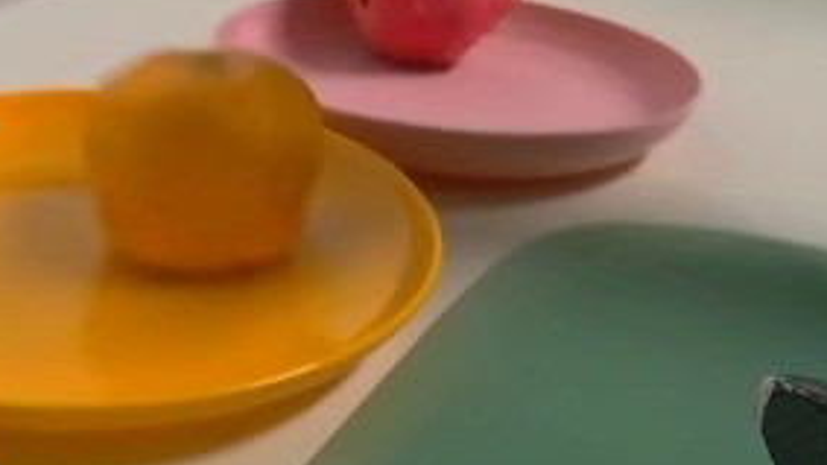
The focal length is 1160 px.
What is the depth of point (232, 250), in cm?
32.3
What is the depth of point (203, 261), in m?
0.324
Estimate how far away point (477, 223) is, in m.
0.369
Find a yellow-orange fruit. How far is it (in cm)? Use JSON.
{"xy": [206, 156], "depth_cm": 30.9}
